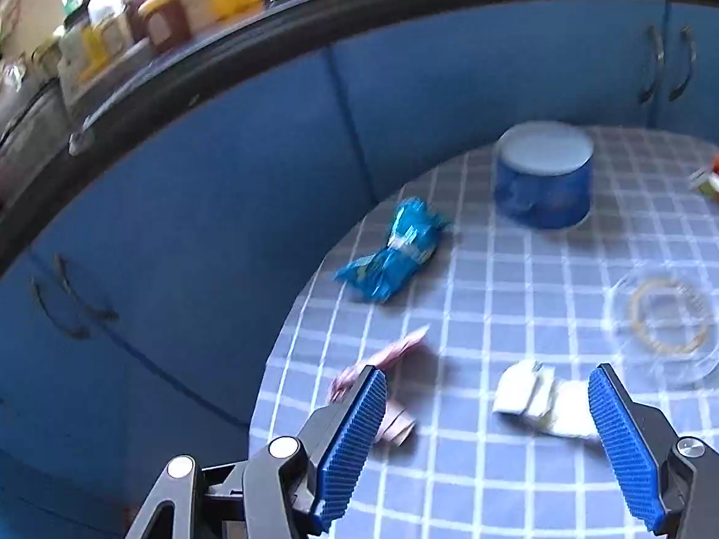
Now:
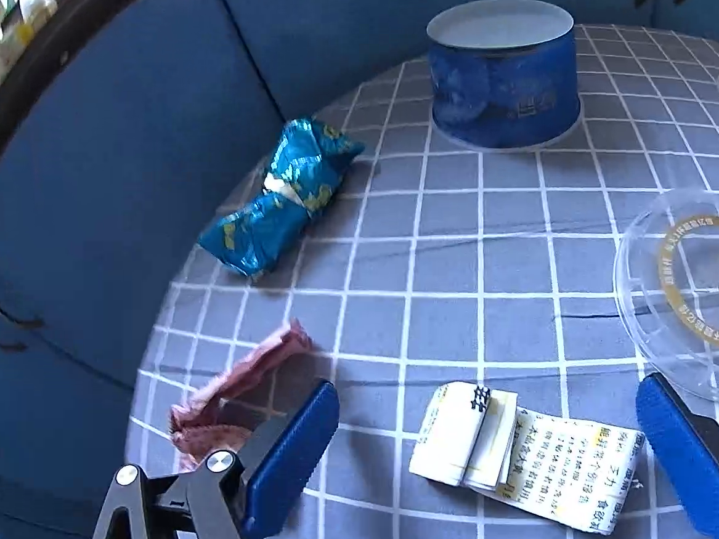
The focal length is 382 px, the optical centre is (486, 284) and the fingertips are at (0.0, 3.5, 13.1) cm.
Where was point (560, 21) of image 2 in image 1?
[582, 149]
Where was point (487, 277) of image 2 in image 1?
[534, 309]
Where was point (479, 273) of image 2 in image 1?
[529, 307]
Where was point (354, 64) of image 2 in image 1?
[431, 150]
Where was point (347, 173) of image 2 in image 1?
[440, 239]
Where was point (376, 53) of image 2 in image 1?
[446, 143]
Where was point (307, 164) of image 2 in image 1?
[419, 232]
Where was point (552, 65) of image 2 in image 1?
[576, 183]
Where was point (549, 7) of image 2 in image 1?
[575, 131]
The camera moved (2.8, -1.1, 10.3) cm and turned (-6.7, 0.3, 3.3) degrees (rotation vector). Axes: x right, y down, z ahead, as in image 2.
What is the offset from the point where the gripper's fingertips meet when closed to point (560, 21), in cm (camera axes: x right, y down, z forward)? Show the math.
Same point in image 1: (582, 149)
Lens distortion: too large to triangulate
Estimated depth ~ 14.0 cm
Right of the camera ~ 3.3 cm
Down from the camera ~ -11.8 cm
From the fingertips = (right, down, depth) - fingertips = (3.3, -11.8, 14.0) - (0.0, 3.5, 13.1) = (3.3, -15.3, 0.9) cm
Between the fingers? no
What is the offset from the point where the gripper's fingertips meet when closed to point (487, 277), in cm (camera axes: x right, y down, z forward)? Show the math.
Same point in image 1: (534, 309)
Lens distortion: small
Corrected for the turn = (534, 309) rotated by (6.7, -0.3, -3.3) degrees = (532, 262)
Disparity in x = 532 - 487 = 45 px
Pixels from centre = 532 - 486 = 46 px
Depth = (focal length * move right - pixels from centre * move ahead) / disparity = (382 * 2.8 - 46 * 10.3) / 45 = (1069.6 - 473.8) / 45 = 595.8 / 45 = 13.2 cm
Right of the camera = (x - centre x) * depth / focal length = (487 - 486) * 13.2 / 382 = 0.0 cm
Down from the camera = (y - centre y) * depth / focal length = (277 - 284) * 13.2 / 382 = -0.2 cm
From the fingertips = (right, down, depth) - fingertips = (0.0, -0.2, 13.2) - (0.0, 3.5, 13.1) = (0.0, -3.7, 0.1) cm
Between the fingers? no
